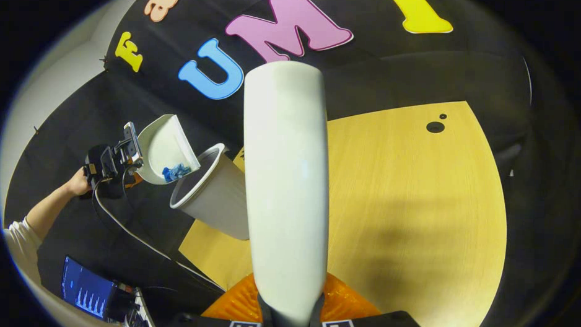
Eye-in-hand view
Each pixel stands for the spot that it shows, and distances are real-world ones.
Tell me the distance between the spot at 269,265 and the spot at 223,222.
approximately 18.3 in

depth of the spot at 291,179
approximately 3.1 in

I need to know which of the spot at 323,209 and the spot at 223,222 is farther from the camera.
the spot at 223,222

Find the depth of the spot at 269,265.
approximately 3.1 in

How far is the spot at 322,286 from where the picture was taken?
approximately 3.3 in

